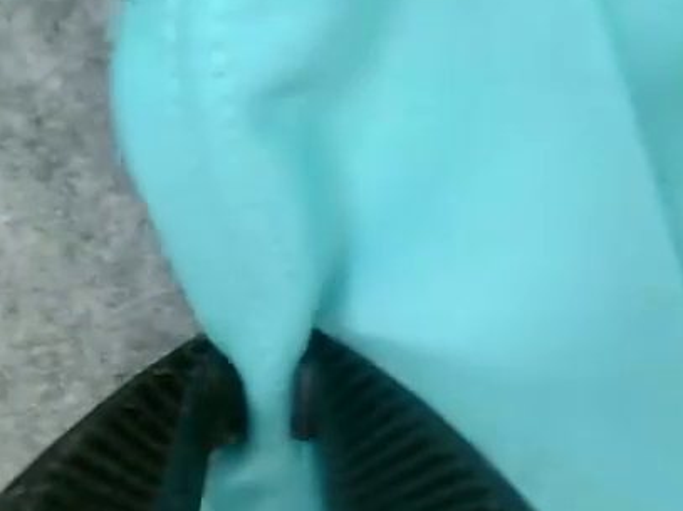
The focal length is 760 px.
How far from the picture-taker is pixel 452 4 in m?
0.10

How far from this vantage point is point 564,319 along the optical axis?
117 millimetres

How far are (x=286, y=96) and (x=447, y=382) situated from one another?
0.05m

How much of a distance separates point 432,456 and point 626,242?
43 mm

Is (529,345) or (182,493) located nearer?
(182,493)

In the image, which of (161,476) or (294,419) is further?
(294,419)

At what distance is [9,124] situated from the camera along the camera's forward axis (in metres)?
0.10

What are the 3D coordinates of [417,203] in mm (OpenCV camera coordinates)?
(11, -7, 109)

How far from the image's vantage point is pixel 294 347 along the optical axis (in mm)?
114

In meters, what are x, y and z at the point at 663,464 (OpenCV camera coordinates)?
(0.053, 0.035, 0.131)

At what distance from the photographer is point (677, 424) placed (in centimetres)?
12.8

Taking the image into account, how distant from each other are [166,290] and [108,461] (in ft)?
0.09

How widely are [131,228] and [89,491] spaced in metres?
0.04

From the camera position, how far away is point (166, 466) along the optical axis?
0.313ft

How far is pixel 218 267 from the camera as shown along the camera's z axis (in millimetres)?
107

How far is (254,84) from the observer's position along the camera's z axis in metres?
0.10

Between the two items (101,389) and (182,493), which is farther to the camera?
(101,389)

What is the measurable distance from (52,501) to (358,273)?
51mm

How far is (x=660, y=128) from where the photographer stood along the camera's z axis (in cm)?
10.6

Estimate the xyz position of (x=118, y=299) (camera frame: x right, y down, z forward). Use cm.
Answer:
(-3.4, 0.7, 11.4)

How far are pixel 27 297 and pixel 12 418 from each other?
23 millimetres
